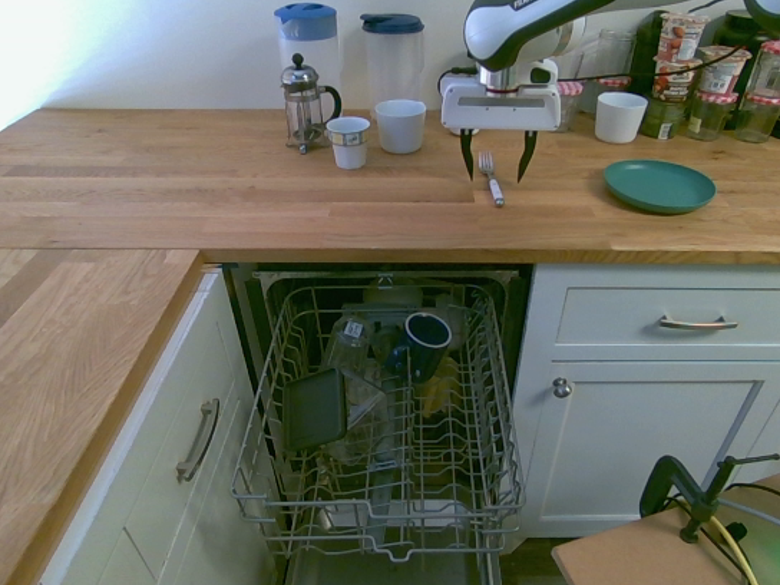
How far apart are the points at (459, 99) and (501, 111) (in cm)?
7.2
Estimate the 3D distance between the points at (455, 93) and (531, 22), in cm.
25.6
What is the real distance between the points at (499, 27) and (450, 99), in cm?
22.3
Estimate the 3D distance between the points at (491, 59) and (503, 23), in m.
0.050
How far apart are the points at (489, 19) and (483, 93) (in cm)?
20.1
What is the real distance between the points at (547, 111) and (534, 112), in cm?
2.1
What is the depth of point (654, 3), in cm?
63.5
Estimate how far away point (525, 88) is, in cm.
91.1
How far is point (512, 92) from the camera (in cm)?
92.1
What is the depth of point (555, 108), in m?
0.928
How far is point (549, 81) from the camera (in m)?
0.895
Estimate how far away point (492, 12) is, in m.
0.735
